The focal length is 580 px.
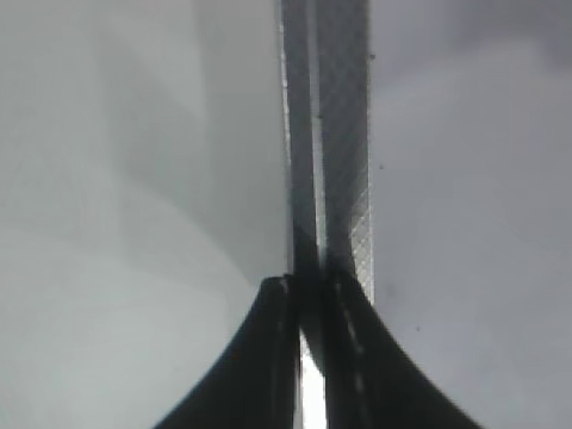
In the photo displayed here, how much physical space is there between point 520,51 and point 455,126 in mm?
22

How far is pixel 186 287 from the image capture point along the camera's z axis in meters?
0.15

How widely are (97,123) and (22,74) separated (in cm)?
1.9

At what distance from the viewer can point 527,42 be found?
127 mm

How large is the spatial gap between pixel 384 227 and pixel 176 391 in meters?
0.07

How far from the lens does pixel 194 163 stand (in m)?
0.14

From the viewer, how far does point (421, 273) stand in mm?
140

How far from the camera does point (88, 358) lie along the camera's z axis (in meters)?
0.16

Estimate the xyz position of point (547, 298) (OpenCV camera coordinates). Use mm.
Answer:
(66, 21, 149)

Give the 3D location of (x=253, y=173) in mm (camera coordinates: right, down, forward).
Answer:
(-8, -10, 140)

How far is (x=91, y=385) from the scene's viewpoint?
15.9cm

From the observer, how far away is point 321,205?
0.11m

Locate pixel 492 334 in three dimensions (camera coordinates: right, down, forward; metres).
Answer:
(0.053, 0.030, 0.153)

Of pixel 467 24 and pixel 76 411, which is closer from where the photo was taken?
pixel 467 24

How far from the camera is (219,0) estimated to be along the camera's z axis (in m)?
0.12

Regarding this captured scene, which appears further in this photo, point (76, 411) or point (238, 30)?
point (76, 411)

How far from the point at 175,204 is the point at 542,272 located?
3.62 inches

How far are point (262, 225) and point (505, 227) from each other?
0.193 feet

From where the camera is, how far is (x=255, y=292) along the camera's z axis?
0.15 metres

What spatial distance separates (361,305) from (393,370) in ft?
0.07
